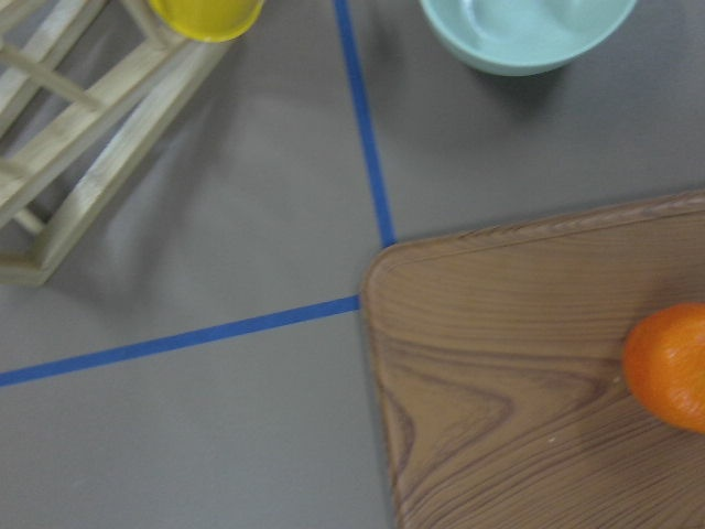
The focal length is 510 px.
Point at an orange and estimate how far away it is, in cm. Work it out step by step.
Pixel: (664, 347)
Edges: (663, 310), (663, 420)
Span in pixels = 420 − 310 = 110 px
True span ≈ 6.2 cm
Distance = focal length × true span ÷ span in pixels = 510 × 6.2 ÷ 110 = 28.7 cm
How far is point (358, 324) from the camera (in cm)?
35.2
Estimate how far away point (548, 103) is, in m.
0.35
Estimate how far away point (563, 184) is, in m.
0.35
